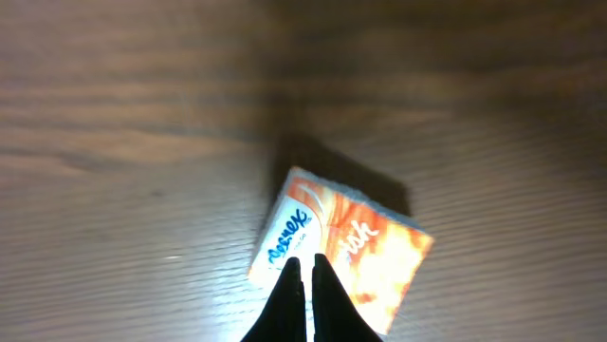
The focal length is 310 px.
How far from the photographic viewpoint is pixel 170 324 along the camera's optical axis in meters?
0.17

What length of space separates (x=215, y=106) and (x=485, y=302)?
0.18m

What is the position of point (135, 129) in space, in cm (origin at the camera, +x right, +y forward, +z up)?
(-8.8, 16.2, 2.1)

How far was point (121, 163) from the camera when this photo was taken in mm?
163

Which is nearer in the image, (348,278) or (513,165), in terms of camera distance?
(348,278)

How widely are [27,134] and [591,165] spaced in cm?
30.5

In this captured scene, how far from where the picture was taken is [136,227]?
0.17 m

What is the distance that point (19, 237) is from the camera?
16.5 cm

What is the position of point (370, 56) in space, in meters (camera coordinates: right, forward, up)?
(0.037, 0.163, 0.060)

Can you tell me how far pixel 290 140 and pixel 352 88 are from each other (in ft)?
0.14

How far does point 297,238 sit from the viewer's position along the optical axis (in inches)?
5.26

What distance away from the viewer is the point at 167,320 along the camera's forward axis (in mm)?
168

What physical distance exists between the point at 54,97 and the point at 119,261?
0.09 m

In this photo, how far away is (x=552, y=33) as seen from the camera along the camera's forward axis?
0.16m

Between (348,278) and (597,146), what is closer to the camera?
(348,278)

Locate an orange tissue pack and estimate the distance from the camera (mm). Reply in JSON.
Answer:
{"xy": [370, 256], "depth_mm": 133}

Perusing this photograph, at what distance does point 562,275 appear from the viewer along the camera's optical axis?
0.17 metres
